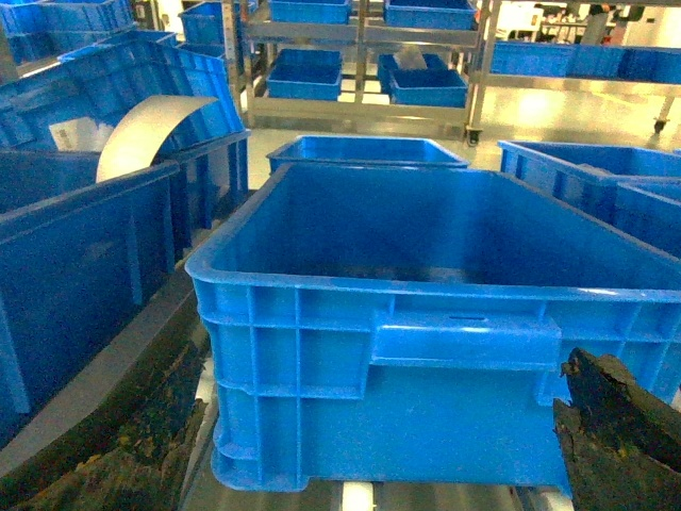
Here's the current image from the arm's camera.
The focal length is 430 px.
The image puts the point at (x=398, y=273) at a depth of 64.9 centimetres.
Of the point at (x=568, y=237) and the point at (x=557, y=356), the camera is farther from the point at (x=568, y=237).
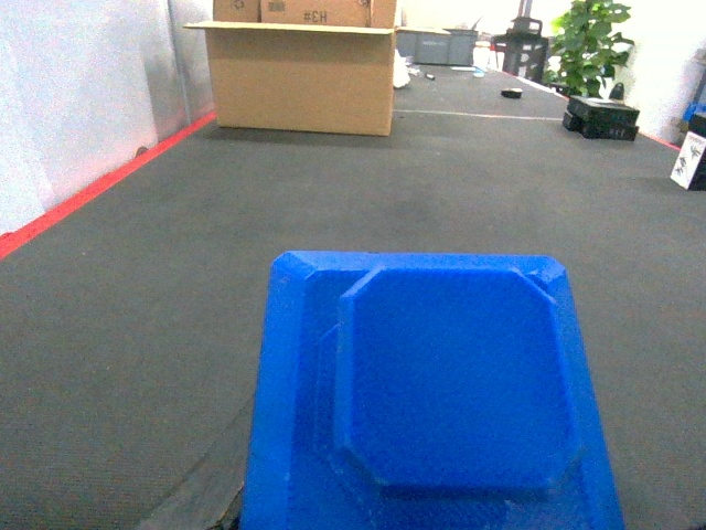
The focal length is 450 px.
The image puts the point at (x=568, y=367) at a depth of 6.3 centimetres.
Of the point at (x=106, y=195) and the point at (x=427, y=260), the camera is farther from the point at (x=106, y=195).
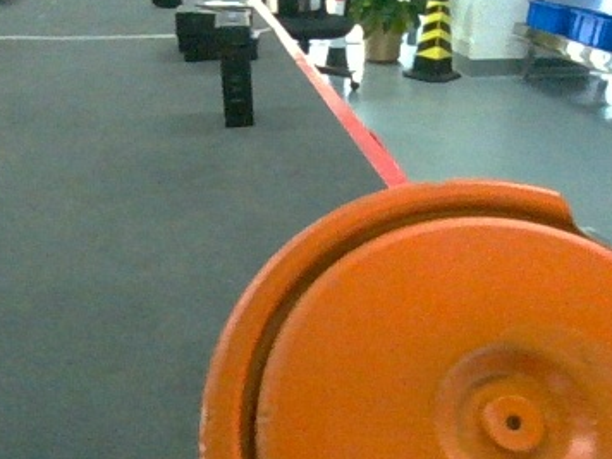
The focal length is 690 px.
The image puts the point at (x=377, y=408) at a depth of 7.0 centimetres.
Of the point at (x=193, y=234) and the point at (x=279, y=387), the camera is farther from the point at (x=193, y=234).
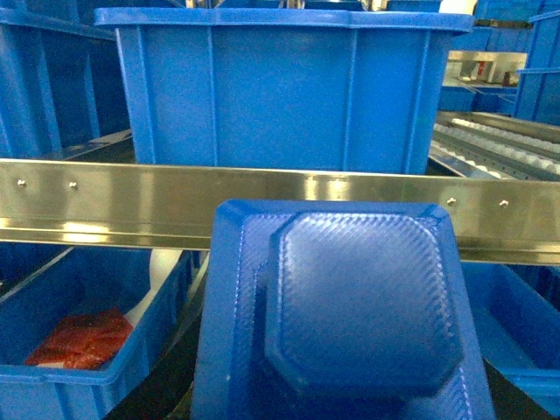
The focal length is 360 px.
The image puts the point at (x=117, y=14) at a depth of 31.5 centimetres.
Of the point at (x=538, y=389) and the point at (x=379, y=253), the camera is farther from the point at (x=538, y=389).
